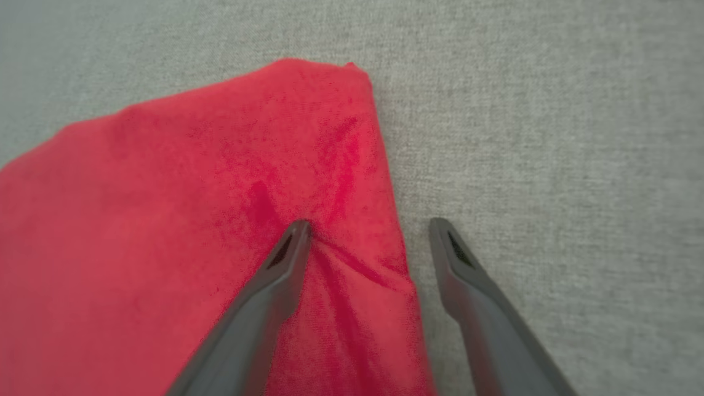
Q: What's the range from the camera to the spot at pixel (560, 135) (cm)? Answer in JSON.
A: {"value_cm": 9.3}
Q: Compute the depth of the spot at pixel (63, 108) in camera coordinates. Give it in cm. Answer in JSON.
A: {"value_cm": 16.8}
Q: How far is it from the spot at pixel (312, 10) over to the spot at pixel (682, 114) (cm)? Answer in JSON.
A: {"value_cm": 14.0}
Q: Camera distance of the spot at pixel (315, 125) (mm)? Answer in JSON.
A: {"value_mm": 108}
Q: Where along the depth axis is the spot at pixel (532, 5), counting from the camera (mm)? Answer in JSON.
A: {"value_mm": 109}
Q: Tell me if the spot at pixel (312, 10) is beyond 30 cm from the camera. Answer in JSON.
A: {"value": false}
